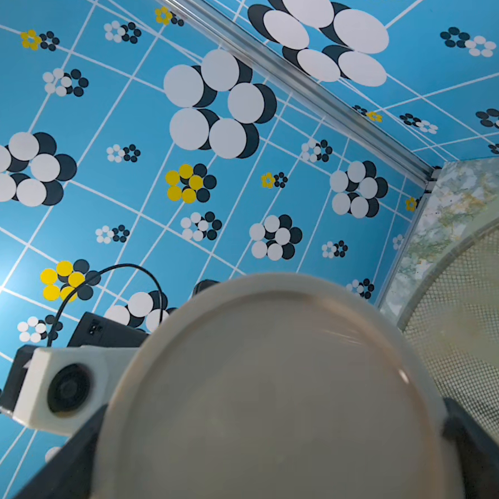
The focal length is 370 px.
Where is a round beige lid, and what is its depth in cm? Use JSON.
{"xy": [260, 433], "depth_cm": 8.4}
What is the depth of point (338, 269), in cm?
86.9
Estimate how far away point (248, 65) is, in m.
0.786
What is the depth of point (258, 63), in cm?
77.3
